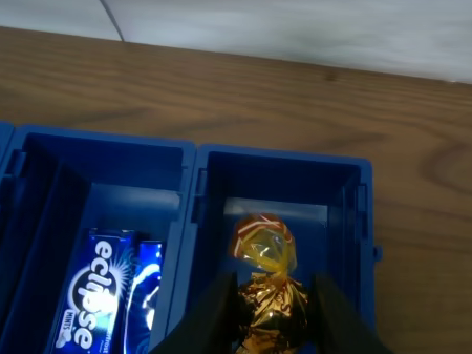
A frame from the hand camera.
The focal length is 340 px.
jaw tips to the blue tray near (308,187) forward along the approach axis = 13 cm
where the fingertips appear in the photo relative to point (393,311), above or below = Above
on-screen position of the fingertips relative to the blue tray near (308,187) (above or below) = Below
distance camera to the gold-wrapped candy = 9 cm
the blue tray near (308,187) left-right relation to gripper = Right
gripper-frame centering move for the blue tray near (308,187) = 2 cm right, 5 cm down
